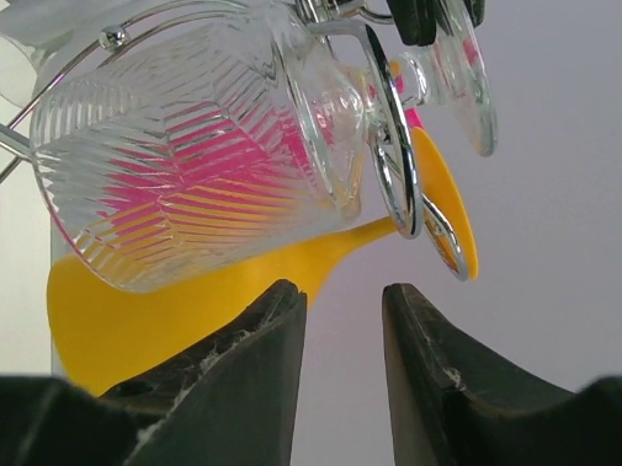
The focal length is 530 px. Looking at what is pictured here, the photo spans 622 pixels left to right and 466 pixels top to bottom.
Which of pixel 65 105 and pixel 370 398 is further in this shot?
pixel 370 398

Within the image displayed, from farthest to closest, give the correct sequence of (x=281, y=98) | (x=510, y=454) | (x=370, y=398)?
(x=370, y=398) → (x=281, y=98) → (x=510, y=454)

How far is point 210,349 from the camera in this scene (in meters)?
0.095

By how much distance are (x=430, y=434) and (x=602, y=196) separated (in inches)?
15.84

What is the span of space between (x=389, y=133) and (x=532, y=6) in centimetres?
39.0

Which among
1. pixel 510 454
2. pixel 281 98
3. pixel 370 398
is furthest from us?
pixel 370 398

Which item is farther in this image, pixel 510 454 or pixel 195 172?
pixel 195 172

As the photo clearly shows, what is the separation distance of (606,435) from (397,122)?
0.124 m

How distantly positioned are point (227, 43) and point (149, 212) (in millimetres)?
53

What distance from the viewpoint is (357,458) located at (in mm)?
409

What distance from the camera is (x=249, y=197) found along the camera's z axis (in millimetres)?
154

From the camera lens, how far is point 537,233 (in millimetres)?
412

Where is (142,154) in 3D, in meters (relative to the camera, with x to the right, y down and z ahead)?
(-0.046, -0.022, 0.151)

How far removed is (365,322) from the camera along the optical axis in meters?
0.439

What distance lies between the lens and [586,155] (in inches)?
16.32

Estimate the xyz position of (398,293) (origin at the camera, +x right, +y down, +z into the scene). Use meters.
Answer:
(0.022, 0.015, 0.129)

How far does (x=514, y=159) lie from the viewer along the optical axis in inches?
17.09

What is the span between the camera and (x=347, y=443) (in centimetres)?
41.5

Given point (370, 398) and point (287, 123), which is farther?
point (370, 398)

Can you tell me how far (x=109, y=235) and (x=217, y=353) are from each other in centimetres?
8.0

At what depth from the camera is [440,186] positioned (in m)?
0.233

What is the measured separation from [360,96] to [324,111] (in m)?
0.012

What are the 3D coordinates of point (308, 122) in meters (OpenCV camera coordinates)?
(0.000, -0.030, 0.146)
